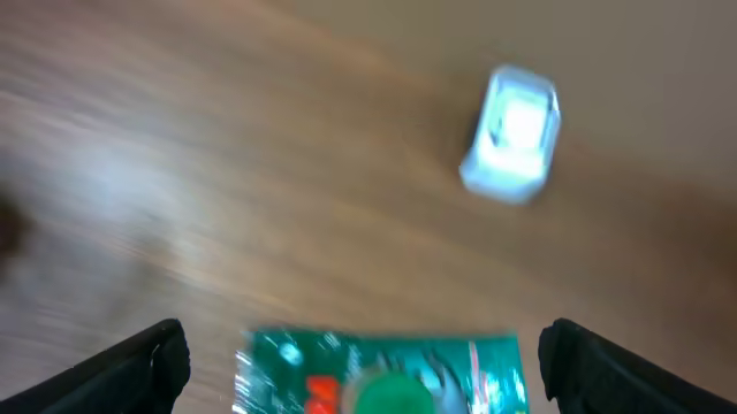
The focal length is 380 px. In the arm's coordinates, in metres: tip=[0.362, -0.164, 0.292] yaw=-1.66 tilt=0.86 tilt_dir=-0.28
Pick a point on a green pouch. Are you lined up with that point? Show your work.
Green pouch: pixel (311, 372)
Where the gripper would land, going straight down: (301, 351)
Gap right in the image ≈ 0.011 m
Gap up in the image ≈ -0.018 m
Image right, in the arm's axes = (cos(yaw), sin(yaw)) = (cos(-1.66), sin(-1.66)) = (-0.089, -0.996)
Image up, in the arm's axes = (-sin(yaw), cos(yaw)) = (0.996, -0.089)
Move = gap right * image right + gap up * image up = 0.011 * (-0.089, -0.996) + (-0.018) * (0.996, -0.089) = (-0.019, -0.009) m
Goal = tip + move = (0.362, -0.164) + (-0.019, -0.009) = (0.343, -0.173) m
Length of the move = sqrt((-0.019)^2 + (-0.009)^2) = 0.021 m
Lined up (within 0.02 m)? 0.021 >= 0.02, so no
